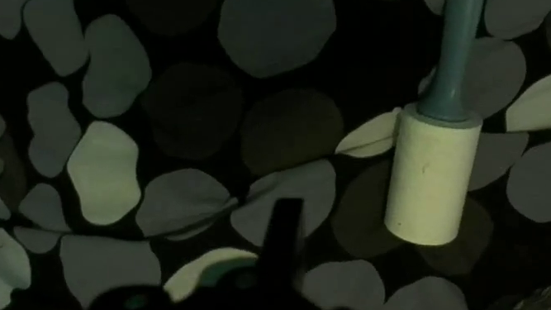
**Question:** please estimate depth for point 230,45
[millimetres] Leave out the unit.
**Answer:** 453

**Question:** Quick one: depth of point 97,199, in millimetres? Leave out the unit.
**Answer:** 516

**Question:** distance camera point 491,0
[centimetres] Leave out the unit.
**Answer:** 44.6

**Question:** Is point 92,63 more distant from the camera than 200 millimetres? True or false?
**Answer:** True

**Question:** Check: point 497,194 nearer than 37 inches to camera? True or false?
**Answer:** True

